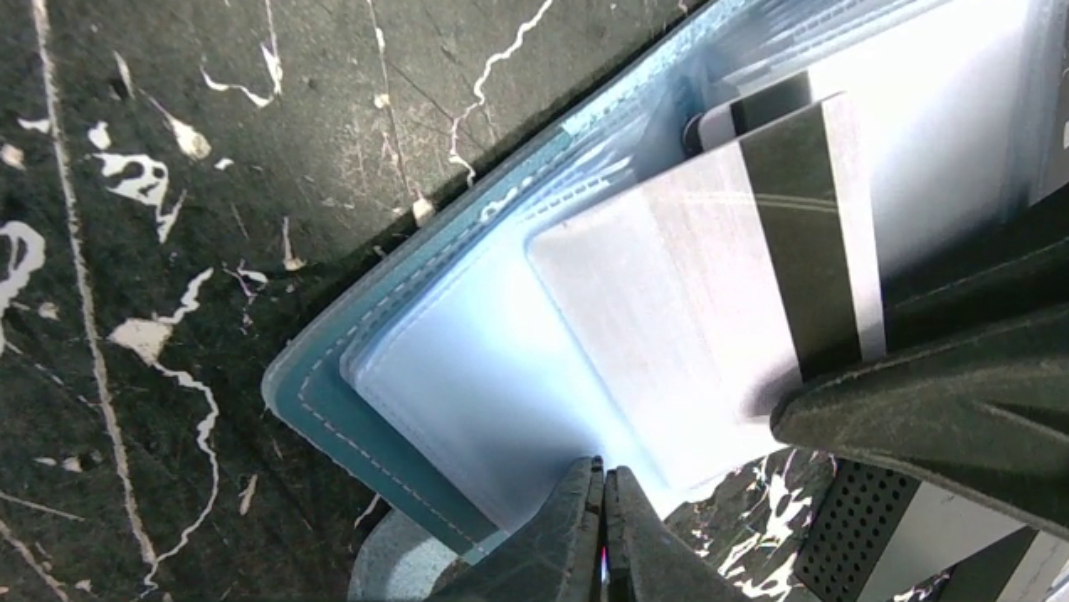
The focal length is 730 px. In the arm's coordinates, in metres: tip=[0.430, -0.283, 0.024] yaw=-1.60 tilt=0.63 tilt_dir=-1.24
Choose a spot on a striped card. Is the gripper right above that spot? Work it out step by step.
Striped card: at (701, 279)
Going straight down, the gripper lands at: (580, 453)
Error right in the image ≈ 0.016 m
Error up in the image ≈ 0.045 m
Image right, in the arm's axes = (cos(yaw), sin(yaw)) = (cos(-1.60), sin(-1.60)) = (-0.029, -1.000)
Image up, in the arm's axes = (-sin(yaw), cos(yaw)) = (1.000, -0.029)
Move = error right × image right + error up × image up = 0.016 × (-0.029, -1.000) + 0.045 × (1.000, -0.029) = (0.045, -0.017) m
Target = tip + move = (0.430, -0.283) + (0.045, -0.017) = (0.475, -0.300) m
Distance to move = √(0.045² + (-0.017)²) = 0.048 m
Lined up (within 0.02 m)? 0.048 ≥ 0.02, so no
